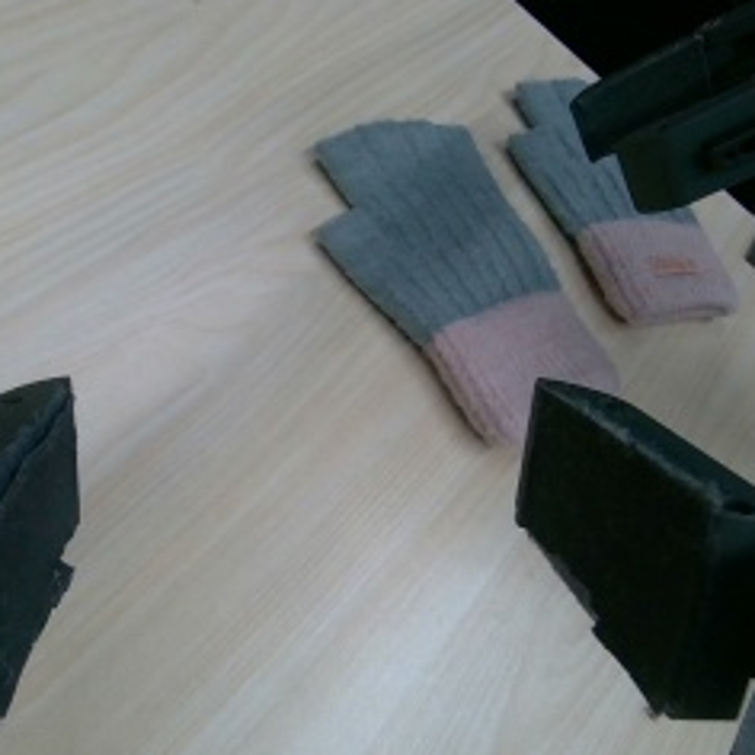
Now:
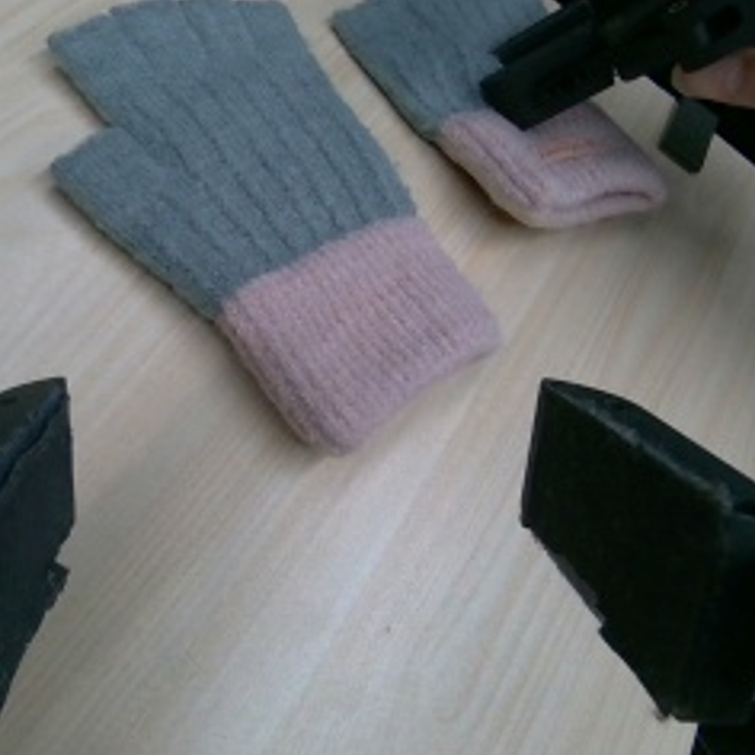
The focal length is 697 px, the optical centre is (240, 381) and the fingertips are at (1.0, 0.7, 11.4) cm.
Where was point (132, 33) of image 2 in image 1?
[369, 144]
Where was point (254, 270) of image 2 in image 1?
[453, 315]
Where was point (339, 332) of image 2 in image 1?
[509, 364]
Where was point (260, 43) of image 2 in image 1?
[452, 157]
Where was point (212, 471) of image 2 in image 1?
[416, 448]
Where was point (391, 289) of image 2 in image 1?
[545, 339]
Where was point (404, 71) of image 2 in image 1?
[558, 185]
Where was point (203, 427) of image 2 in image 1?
[410, 417]
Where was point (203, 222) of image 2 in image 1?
[419, 279]
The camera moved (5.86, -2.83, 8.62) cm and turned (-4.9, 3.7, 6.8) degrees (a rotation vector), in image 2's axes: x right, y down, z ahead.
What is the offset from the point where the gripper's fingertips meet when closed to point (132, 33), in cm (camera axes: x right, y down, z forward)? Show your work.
Match in image 1: (369, 144)
Lens distortion: small
Corrected for the turn = (369, 144) rotated by (4.9, -3.7, -6.8) degrees = (293, 66)
Shift in x = 293 - 132 = 161 px
Pixels from centre = 293 - 240 = 53 px
Depth = (focal length · move right - pixels from centre · move ahead) / shift = (697 · 5.86 - 53 · 8.62) / 161 = (4084.42 - 456.86) / 161 = 3627.56 / 161 = 22.5 cm
Right of the camera = (x - centre x) · depth / focal length = (132 - 240) · 22.5 / 697 = -3.5 cm
Down from the camera = (y - centre y) · depth / focal length = (33 - 381) · 22.5 / 697 = -11.2 cm
Offset = (right, down, depth) - fingertips = (-3.5, -11.2, 22.5) - (1.0, 0.7, 11.4) = (-4.5, -11.9, 11.1) cm
Between the fingers? no
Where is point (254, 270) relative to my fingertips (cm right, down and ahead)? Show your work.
Match in image 1: (453, 315)
Lens distortion: small
Corrected for the turn = (453, 315) rotated by (4.9, -3.7, -6.8) degrees = (394, 234)
Shift in x = 394 - 254 = 140 px
Pixels from centre = 394 - 240 = 154 px
Depth = (focal length · move right - pixels from centre · move ahead) / shift = (697 · 5.86 - 154 · 8.62) / 140 = (4084.42 - 1327.48) / 140 = 2756.94 / 140 = 19.7 cm
Right of the camera = (x - centre x) · depth / focal length = (254 - 240) · 19.7 / 697 = 0.4 cm
Down from the camera = (y - centre y) · depth / focal length = (270 - 381) · 19.7 / 697 = -3.1 cm
Offset = (right, down, depth) - fingertips = (0.4, -3.1, 19.7) - (1.0, 0.7, 11.4) = (-0.6, -3.8, 8.3) cm
Between the fingers? no
